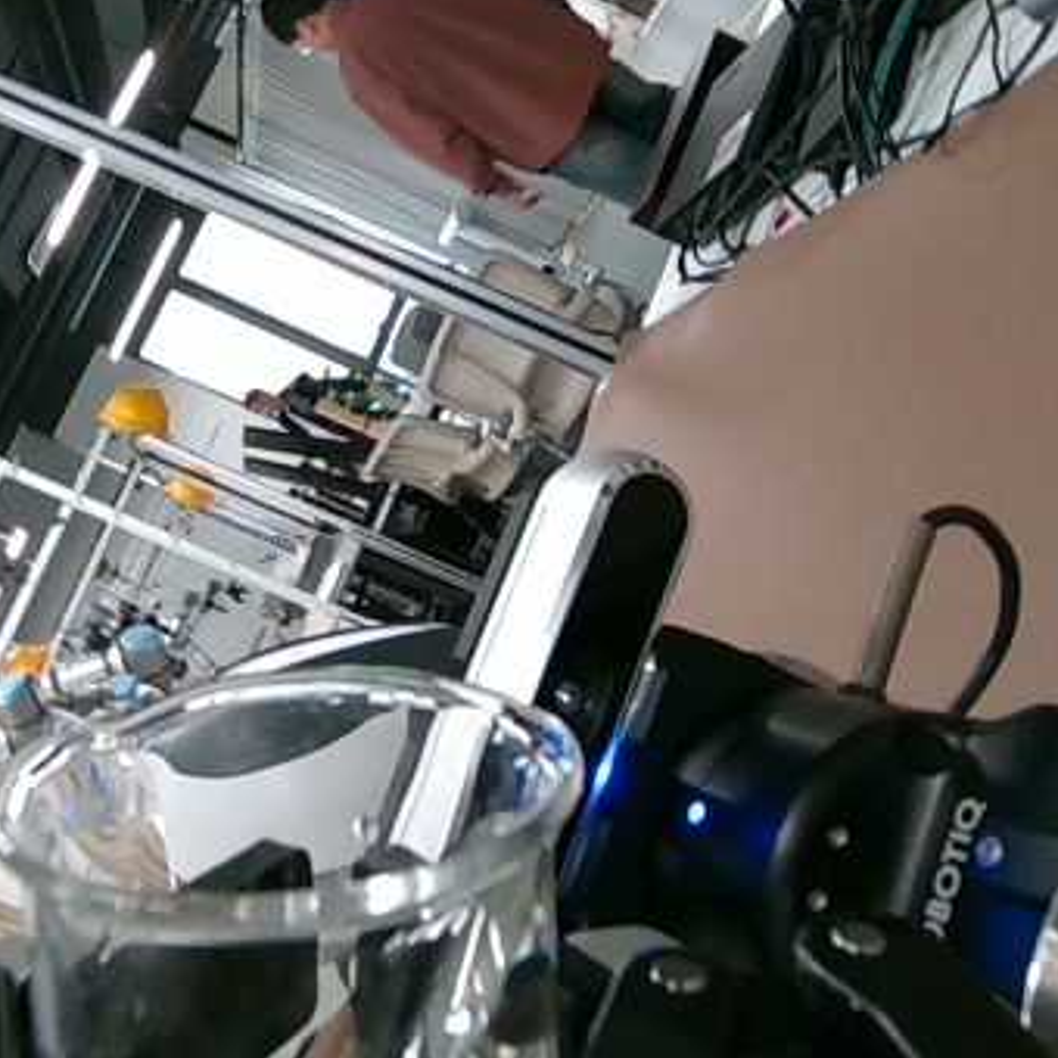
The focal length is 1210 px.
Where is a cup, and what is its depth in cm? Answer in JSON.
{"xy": [294, 935], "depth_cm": 9.3}
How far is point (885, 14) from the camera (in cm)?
87.4
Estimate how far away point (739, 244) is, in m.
1.052
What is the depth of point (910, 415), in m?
0.629
